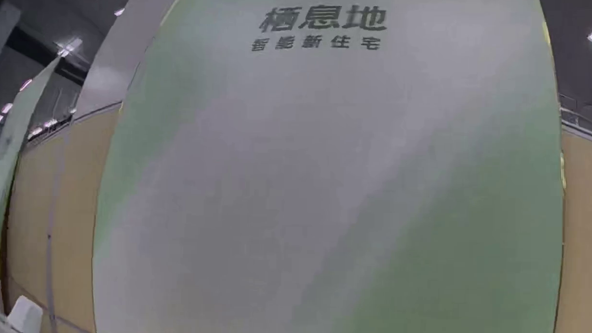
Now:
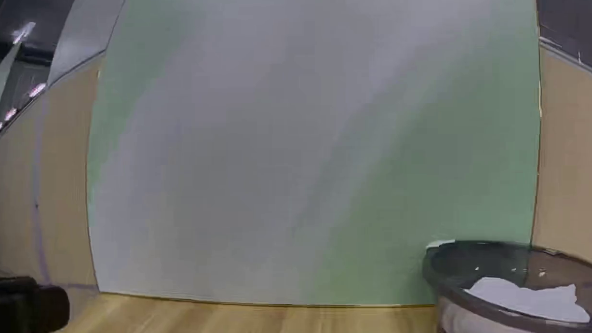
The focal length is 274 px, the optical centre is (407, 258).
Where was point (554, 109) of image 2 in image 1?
[577, 194]
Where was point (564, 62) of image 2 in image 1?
[587, 139]
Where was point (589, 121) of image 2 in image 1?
out of view
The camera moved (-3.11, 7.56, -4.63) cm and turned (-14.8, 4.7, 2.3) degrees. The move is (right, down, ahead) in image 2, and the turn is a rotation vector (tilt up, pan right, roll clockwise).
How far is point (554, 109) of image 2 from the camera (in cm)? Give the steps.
In image 1: (577, 194)
Lens distortion: too large to triangulate
Depth ≈ 56.8 cm
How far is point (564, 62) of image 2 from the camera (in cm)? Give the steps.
In image 1: (587, 139)
Lens distortion: too large to triangulate
Depth ≈ 54.0 cm
